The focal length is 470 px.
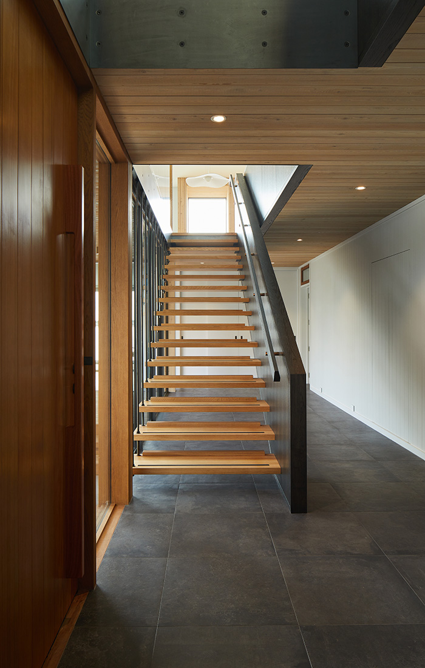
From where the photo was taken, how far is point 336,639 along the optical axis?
74.5 inches

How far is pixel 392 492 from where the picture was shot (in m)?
3.60

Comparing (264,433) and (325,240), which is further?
(325,240)

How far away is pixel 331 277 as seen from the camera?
758 cm

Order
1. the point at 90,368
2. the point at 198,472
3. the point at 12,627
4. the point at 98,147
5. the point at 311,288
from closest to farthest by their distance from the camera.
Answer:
the point at 12,627, the point at 90,368, the point at 98,147, the point at 198,472, the point at 311,288

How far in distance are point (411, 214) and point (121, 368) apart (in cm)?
330

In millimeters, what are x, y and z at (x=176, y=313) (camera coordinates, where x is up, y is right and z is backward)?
(236, -400, -5285)

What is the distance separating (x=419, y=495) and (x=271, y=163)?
2706 millimetres

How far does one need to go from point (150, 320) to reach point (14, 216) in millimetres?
4042

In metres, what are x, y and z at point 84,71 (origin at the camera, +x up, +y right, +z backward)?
(1.18, -0.58, -2.11)

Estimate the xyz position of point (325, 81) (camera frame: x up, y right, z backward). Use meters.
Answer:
(1.23, 0.55, -2.28)

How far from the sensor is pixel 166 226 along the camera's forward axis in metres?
6.93

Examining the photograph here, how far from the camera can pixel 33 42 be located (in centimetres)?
163

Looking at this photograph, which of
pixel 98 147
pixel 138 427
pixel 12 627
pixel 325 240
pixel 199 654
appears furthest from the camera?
pixel 325 240

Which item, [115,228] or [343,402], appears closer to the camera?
[115,228]

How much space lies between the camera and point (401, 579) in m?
2.36

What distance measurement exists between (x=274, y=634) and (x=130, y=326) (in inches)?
82.8

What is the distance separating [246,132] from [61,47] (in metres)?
1.25

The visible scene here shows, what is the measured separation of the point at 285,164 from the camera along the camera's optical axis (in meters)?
3.40

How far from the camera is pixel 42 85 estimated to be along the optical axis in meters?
1.74

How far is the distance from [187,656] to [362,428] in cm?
442

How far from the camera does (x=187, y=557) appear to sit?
2.57 metres

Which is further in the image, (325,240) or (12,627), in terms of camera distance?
(325,240)
